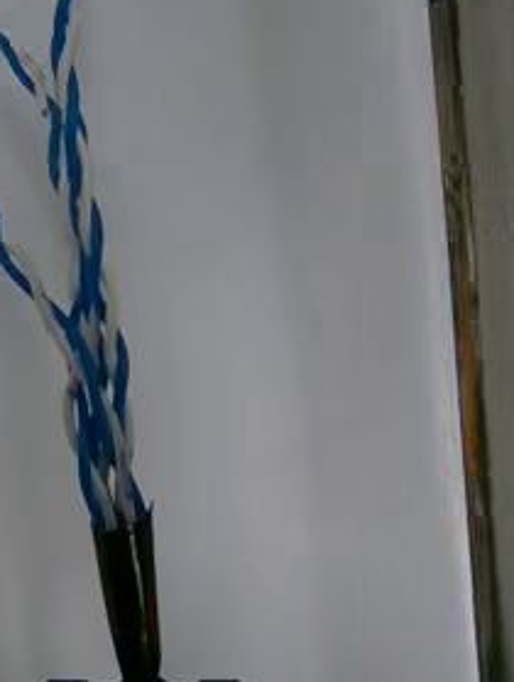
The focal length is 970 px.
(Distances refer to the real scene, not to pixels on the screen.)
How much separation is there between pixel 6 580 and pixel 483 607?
3.02 inches

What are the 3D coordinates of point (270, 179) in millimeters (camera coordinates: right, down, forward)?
(2, -23, 135)

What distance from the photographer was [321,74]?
0.426 ft

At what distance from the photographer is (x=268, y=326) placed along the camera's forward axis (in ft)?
0.470

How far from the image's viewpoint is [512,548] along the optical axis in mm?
157

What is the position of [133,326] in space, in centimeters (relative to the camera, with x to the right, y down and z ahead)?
(-1.8, -0.2, 14.1)

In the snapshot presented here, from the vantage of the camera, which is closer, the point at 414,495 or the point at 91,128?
the point at 91,128

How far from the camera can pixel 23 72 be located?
0.411 feet

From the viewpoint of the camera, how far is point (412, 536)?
6.29 inches

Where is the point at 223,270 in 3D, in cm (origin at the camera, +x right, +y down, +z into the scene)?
(-0.5, -1.0, 13.9)

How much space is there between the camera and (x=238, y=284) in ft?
0.461

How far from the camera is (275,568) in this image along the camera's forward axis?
160mm

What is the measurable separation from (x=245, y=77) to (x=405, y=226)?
0.031m

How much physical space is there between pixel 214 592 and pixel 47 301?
0.184ft

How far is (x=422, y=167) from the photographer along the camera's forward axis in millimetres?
136

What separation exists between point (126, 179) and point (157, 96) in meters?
0.012

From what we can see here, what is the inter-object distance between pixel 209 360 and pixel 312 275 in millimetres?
20

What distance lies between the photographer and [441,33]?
129mm

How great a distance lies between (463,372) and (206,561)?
0.050 metres

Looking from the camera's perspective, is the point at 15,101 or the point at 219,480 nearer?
the point at 15,101

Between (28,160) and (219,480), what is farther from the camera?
(219,480)
